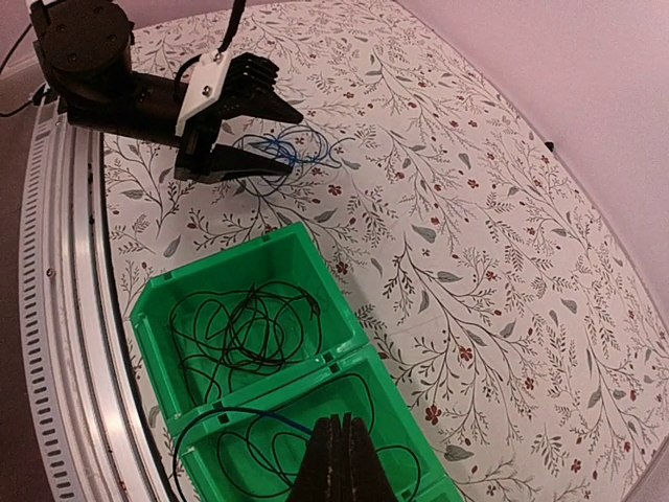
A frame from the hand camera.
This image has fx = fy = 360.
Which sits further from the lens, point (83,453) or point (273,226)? point (273,226)
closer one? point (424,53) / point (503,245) point (503,245)
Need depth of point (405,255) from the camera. 0.399 metres
